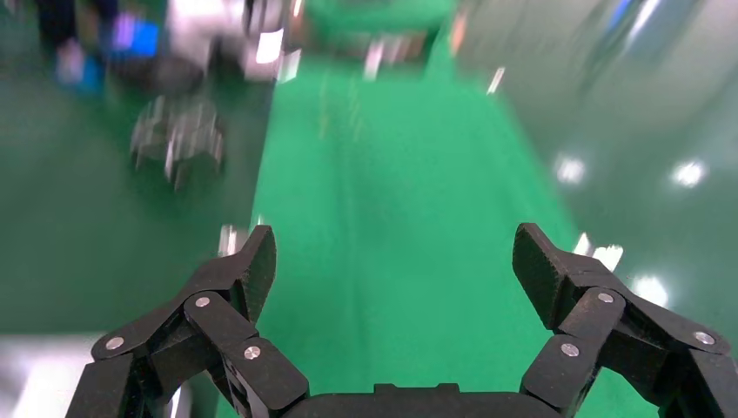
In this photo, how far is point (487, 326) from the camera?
50.3cm

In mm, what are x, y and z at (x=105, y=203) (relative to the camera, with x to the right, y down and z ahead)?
(-429, -16, 607)

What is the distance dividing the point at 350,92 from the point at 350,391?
24.76 inches

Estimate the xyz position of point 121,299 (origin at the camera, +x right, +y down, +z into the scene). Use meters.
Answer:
(-0.333, 0.114, 0.501)

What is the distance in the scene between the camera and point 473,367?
18.40 inches

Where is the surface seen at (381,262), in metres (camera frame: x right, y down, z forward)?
(0.015, 0.073, 0.561)

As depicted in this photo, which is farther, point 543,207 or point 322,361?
point 543,207

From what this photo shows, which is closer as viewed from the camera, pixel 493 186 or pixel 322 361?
pixel 322 361

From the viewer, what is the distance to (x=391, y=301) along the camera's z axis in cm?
51.9

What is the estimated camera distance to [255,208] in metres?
0.615

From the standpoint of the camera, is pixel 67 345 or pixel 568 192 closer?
pixel 67 345

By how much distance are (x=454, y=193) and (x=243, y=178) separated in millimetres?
369

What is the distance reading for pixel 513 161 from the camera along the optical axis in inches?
28.68

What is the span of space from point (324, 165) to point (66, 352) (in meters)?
0.446

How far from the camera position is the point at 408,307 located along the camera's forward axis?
1.690 feet

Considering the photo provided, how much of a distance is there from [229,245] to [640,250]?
649 mm

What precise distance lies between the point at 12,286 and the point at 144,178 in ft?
0.760

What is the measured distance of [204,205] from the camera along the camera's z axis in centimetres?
61.3

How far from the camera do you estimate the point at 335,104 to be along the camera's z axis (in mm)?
817

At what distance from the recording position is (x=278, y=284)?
1.726 feet

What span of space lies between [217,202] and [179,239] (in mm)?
85
